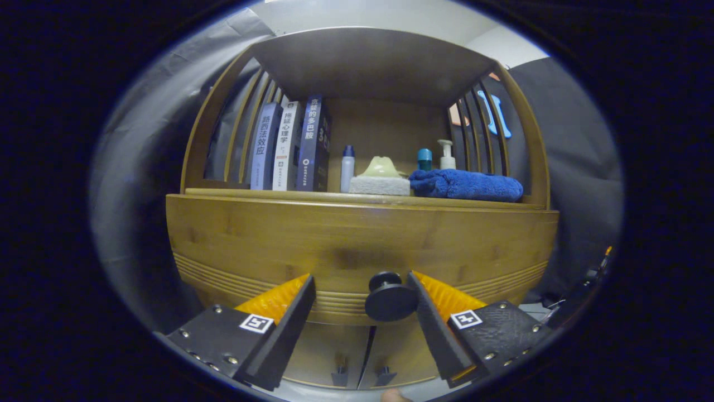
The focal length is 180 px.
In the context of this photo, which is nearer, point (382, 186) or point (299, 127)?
point (382, 186)

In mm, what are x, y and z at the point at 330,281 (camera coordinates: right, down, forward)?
(-26, 71, 142)

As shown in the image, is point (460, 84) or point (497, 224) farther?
point (460, 84)

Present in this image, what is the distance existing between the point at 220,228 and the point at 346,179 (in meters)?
0.32

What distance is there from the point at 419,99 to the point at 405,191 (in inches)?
19.33

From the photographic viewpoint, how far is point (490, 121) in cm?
30.2

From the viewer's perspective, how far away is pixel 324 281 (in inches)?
5.57

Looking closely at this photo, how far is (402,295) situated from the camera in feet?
0.35

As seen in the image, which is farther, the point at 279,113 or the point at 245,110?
the point at 279,113

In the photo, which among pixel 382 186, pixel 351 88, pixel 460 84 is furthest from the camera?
pixel 351 88

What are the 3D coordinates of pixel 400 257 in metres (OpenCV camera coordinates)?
(0.032, 0.046, 0.143)

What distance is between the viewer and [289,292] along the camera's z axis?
0.11 meters

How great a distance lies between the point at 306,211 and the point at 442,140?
1.497ft

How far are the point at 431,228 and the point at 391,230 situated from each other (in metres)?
0.04

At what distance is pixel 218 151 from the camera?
491 mm

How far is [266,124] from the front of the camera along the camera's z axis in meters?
0.33

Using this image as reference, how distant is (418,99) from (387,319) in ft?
2.11

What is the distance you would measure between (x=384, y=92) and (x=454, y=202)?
0.49 m

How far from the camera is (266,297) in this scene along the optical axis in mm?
95

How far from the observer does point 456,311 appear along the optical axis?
76mm

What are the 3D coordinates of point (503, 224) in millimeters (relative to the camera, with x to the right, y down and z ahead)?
(148, 19, 147)

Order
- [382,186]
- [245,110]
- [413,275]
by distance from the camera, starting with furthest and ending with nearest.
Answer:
[245,110], [382,186], [413,275]

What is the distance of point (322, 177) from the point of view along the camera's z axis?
44.0cm
